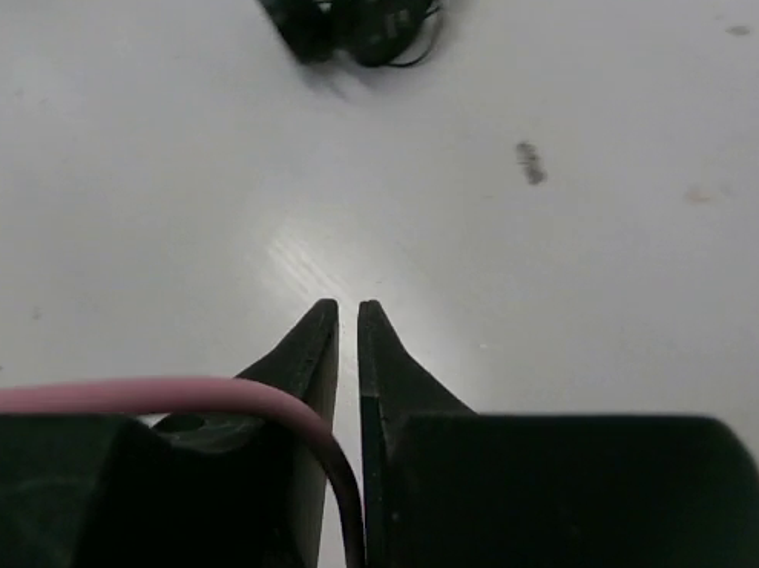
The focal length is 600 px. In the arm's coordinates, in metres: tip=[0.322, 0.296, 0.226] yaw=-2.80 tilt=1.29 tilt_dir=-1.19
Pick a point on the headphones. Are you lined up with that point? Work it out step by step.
Headphones: at (382, 3)
Spot straight below the gripper: (414, 417)
Offset right in the picture ≈ -0.008 m
Offset up in the picture ≈ 0.242 m
Picture right, in the arm's axes = (cos(yaw), sin(yaw)) = (cos(-2.80), sin(-2.80)) = (-0.942, -0.335)
Picture up, in the arm's axes = (-sin(yaw), cos(yaw)) = (0.335, -0.942)
Move = offset right × picture right + offset up × picture up = -0.008 × (-0.942, -0.335) + 0.242 × (0.335, -0.942) = (0.089, -0.225) m
Goal = tip + move = (0.322, 0.296) + (0.089, -0.225) = (0.411, 0.071) m
Distance to move = √(0.089² + (-0.225)²) = 0.242 m
Lined up (within 0.02 m)? 0.242 ≥ 0.02, so no
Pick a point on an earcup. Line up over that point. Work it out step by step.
Earcup: at (301, 22)
Spot straight below the gripper: (414, 417)
Offset right in the picture ≈ -0.064 m
Offset up in the picture ≈ 0.246 m
Picture right, in the arm's axes = (cos(yaw), sin(yaw)) = (cos(-2.80), sin(-2.80)) = (-0.942, -0.335)
Picture up, in the arm's axes = (-sin(yaw), cos(yaw)) = (0.335, -0.942)
Move = offset right × picture right + offset up × picture up = -0.064 × (-0.942, -0.335) + 0.246 × (0.335, -0.942) = (0.143, -0.210) m
Goal = tip + move = (0.322, 0.296) + (0.143, -0.210) = (0.465, 0.086) m
Distance to move = √(0.143² + (-0.210)²) = 0.254 m
Lined up before moving (within 0.02 m)? 0.254 ≥ 0.02, so no
